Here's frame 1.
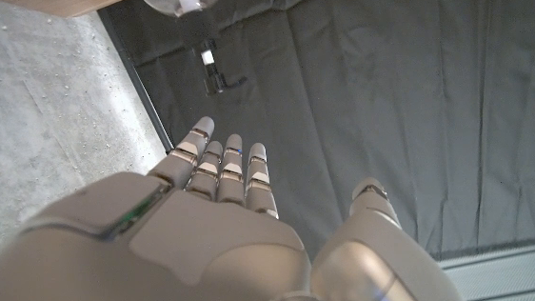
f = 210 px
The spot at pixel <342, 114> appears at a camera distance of 23.9 inches.
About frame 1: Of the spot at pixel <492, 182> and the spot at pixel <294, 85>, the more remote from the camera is the spot at pixel <492, 182>.
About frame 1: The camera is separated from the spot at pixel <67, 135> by 16.0 inches.
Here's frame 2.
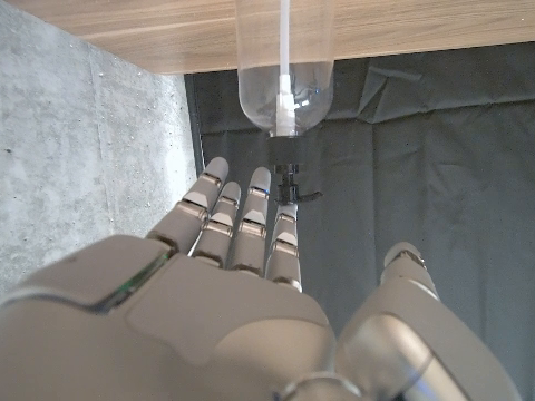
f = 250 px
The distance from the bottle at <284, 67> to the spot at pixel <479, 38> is 18.6 inches.
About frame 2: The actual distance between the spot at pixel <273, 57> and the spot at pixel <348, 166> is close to 17.3 inches.
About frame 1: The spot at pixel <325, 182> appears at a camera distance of 26.9 inches.
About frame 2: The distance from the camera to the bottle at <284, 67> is 6.5 inches.
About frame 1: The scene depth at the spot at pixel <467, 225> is 29.4 inches.
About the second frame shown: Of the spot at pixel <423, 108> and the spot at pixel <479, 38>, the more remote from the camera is the spot at pixel <423, 108>.
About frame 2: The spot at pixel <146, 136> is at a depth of 22.8 inches.
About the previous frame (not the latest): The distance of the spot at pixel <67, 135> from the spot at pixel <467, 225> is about 45.8 inches.
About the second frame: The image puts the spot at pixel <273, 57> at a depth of 6.5 inches.
